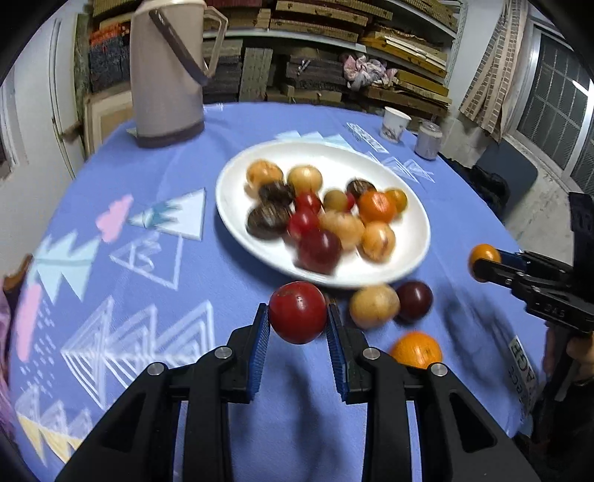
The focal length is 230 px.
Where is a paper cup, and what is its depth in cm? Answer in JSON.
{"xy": [394, 122], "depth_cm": 47.2}
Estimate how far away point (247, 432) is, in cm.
12.2
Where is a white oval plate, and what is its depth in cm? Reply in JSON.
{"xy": [339, 164], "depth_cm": 33.6}
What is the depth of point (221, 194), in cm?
22.4
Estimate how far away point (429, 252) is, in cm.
26.5
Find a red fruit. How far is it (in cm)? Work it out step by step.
Location: (297, 305)
Opposite edges: (297, 281), (297, 344)
Apparent size = 344 − 281 = 63 px
Physical size ≈ 3.3 cm
Distance from the camera = focal length × physical size ÷ apparent size = 230 × 3.3 ÷ 63 = 12.0 cm
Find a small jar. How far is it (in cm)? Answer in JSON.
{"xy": [427, 146], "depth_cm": 46.1}
